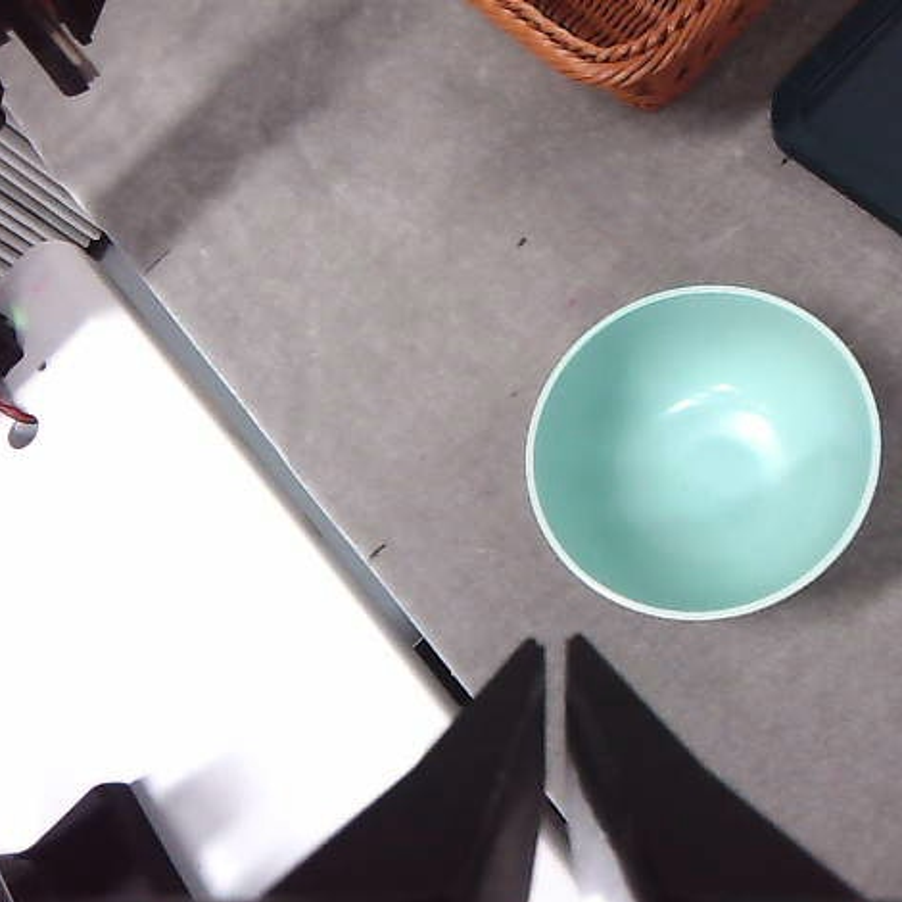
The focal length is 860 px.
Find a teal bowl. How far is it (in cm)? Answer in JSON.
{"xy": [703, 440], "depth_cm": 34.8}
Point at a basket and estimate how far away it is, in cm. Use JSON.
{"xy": [643, 48], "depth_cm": 34.3}
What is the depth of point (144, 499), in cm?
42.6
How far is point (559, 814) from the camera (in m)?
0.325
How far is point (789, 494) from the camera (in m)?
0.325
